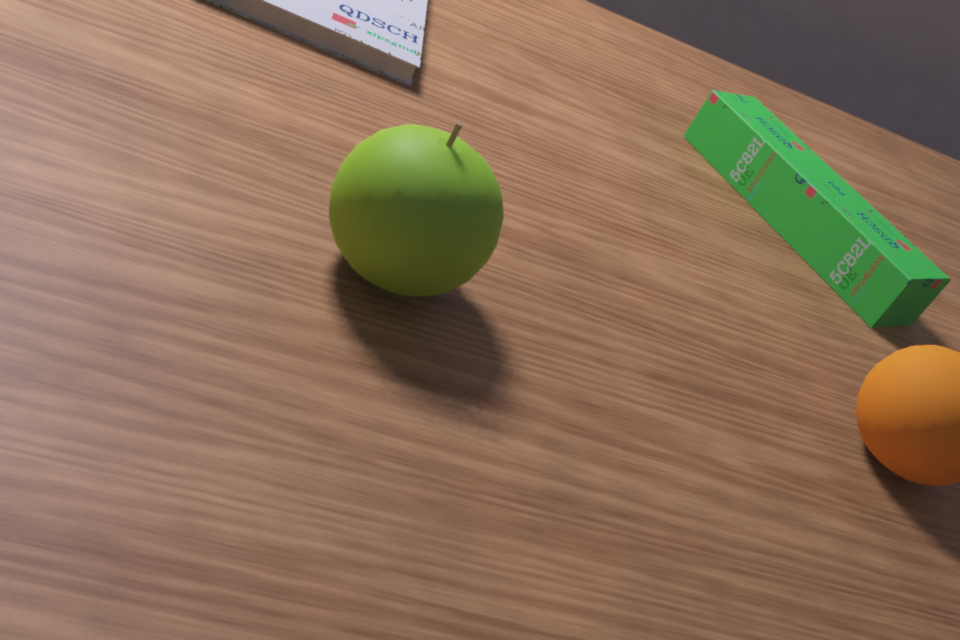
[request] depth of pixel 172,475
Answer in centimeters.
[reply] 32 centimetres.
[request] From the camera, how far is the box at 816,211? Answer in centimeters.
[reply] 64 centimetres.
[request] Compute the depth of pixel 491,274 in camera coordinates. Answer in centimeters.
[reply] 49 centimetres.
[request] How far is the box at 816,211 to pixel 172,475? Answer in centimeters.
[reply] 44 centimetres.
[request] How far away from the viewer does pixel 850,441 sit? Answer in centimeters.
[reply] 51 centimetres.
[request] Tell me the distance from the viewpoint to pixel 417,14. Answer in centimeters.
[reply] 65 centimetres.
